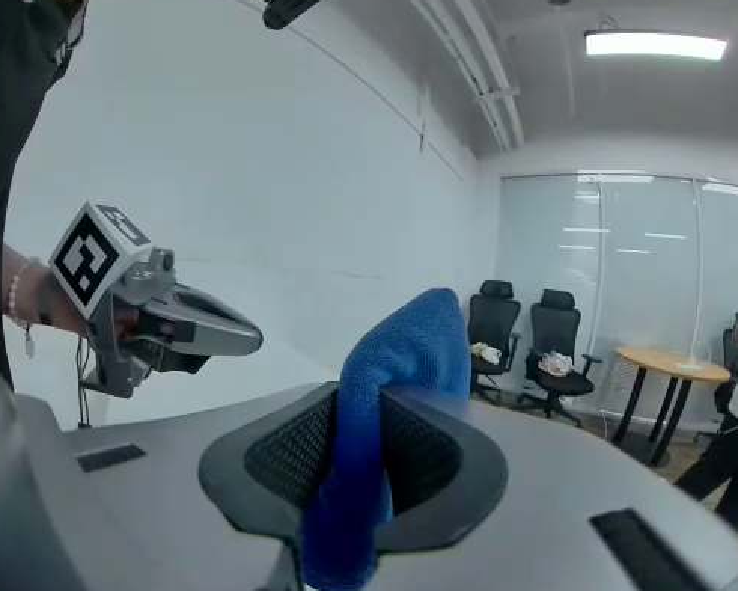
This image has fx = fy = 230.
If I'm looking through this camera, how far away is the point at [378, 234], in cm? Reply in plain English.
Depth: 124.2cm.
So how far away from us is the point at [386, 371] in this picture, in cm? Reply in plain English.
That's 9.5cm.
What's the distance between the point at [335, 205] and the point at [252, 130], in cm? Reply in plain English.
About 47.4cm, straight-line.
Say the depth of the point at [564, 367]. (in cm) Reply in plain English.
It's about 158.6cm away.
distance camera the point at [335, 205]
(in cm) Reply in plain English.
Somewhere near 99.7cm.
